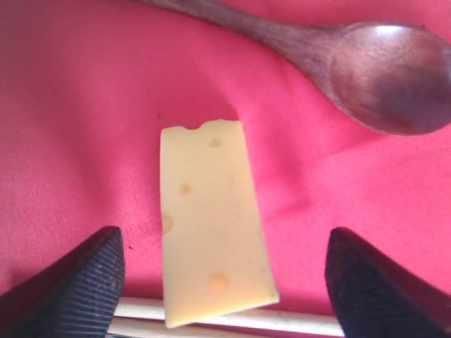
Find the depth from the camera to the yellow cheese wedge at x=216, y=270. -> It's roughly 10.0 cm from the lens.
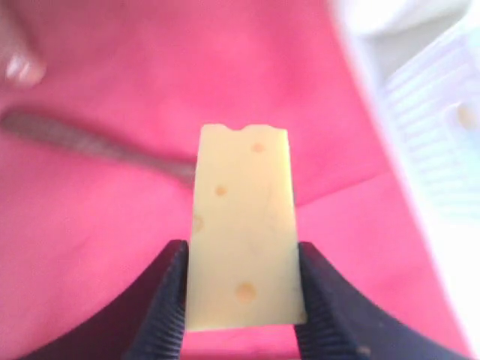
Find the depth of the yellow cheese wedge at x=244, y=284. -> It's roughly 10.0 cm from the lens.
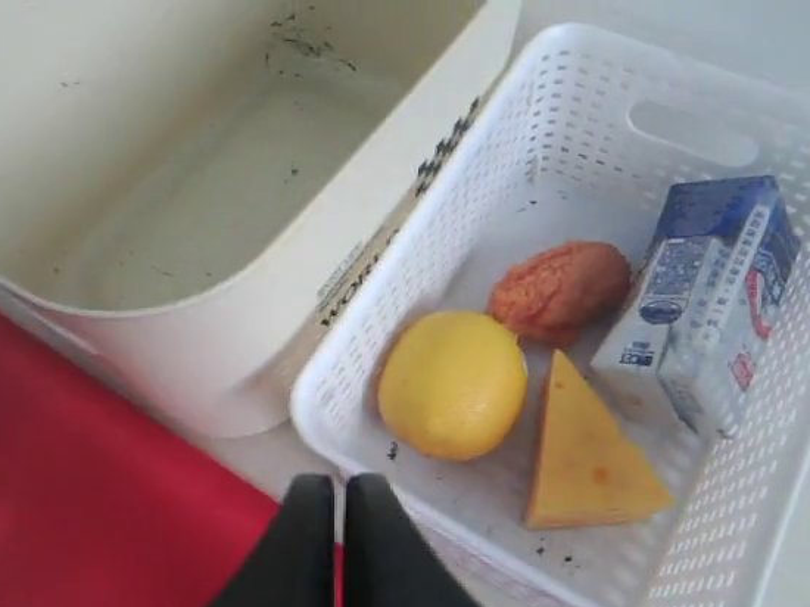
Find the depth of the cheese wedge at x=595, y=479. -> It's roughly 27.6 cm from the lens.
